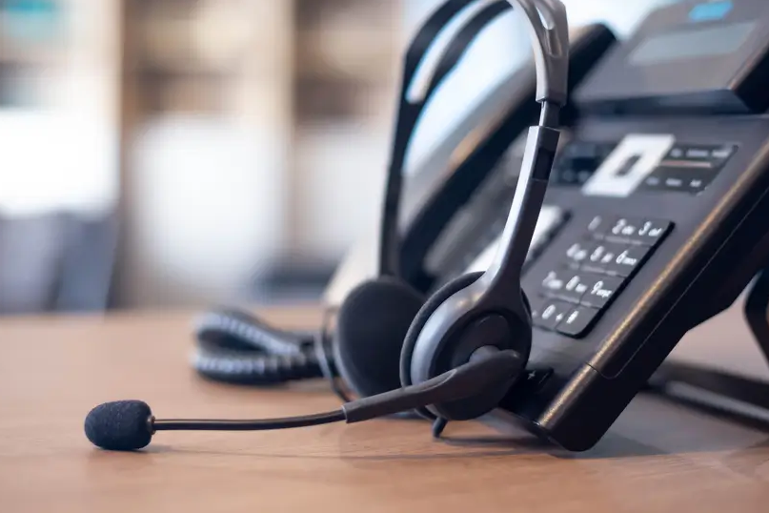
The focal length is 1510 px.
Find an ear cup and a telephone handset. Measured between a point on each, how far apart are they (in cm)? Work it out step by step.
Ear cup: pixel (423, 318), depth: about 53.2 cm
Telephone handset: pixel (469, 178), depth: about 74.7 cm
Offset across the image: about 5.8 cm
Depth offset = 74.7 - 53.2 = 21.5 cm
Distance = sqrt(offset across the image^2 + depth offset^2) = sqrt(5.8^2 + 21.5^2) = 22.3 cm
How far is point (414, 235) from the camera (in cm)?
73.3
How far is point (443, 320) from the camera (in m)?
0.520
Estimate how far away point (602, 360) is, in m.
0.522
